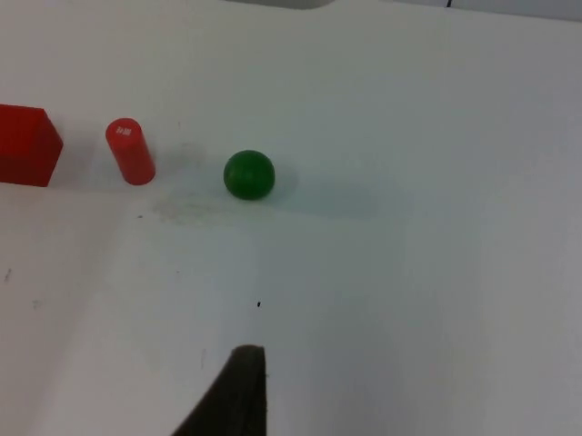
The distance from the camera to pixel (x=526, y=351) is 43 centimetres.
Pixel (x=208, y=239) is at a depth of 47 centimetres.
Of the two, pixel (x=178, y=167) and pixel (x=313, y=360), the farther is pixel (x=178, y=167).
As the crow flies, pixel (x=546, y=241) to pixel (x=313, y=360) is 23 centimetres.
The vector from pixel (x=178, y=167) to pixel (x=208, y=239) has a length of 8 centimetres.
As far as I can tell, pixel (x=59, y=246) is 46 centimetres from the camera.
